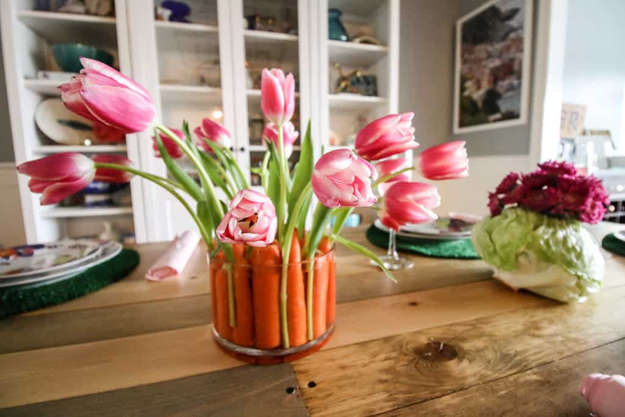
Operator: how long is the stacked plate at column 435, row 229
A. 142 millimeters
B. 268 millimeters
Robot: B
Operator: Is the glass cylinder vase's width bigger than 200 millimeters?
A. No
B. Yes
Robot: A
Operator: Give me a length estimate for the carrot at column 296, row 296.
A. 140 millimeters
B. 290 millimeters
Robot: A
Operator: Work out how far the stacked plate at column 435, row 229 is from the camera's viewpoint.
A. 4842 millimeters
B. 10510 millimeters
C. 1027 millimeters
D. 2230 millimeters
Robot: C
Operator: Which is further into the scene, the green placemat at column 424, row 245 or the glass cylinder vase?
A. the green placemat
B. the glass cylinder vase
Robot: A
